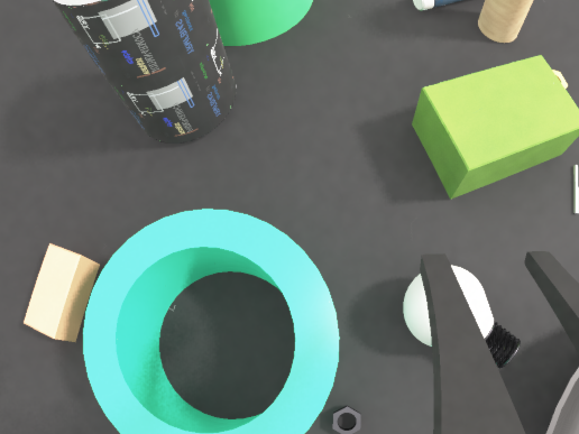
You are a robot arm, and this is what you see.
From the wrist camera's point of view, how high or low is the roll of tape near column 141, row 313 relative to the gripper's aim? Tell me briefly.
Looks like 6.3 cm down.
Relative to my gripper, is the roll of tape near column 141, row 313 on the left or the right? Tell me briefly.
Left, judging by the image.
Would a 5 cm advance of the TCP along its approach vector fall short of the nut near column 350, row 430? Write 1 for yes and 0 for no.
0
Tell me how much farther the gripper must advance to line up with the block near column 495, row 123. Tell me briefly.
Around 10.5 cm to go.
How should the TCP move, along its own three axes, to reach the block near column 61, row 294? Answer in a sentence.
The block near column 61, row 294 is 18.1 cm left, 6.3 cm down and 5.7 cm forward.
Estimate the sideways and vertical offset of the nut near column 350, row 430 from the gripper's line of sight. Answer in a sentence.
Move the gripper 3.2 cm left and 11.1 cm down.
